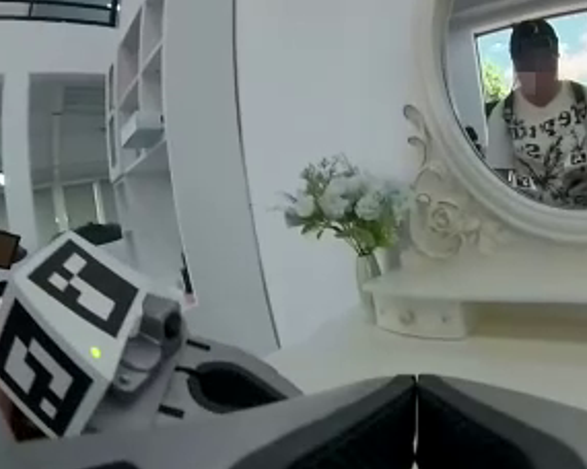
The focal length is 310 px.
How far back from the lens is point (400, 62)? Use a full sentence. Point (400, 62) appears at a camera distance of 53.6 cm.
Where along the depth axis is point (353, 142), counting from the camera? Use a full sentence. From the lens, point (353, 142) is about 67.2 cm away.
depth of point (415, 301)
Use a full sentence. The range from the camera to point (415, 301) is 47.0 cm.
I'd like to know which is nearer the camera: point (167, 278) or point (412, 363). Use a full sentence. Of point (167, 278) and point (412, 363), the camera is closer to point (412, 363).
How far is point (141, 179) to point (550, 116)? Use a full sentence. The real-world distance between point (141, 179) and point (550, 116) is approximately 156.3 cm.
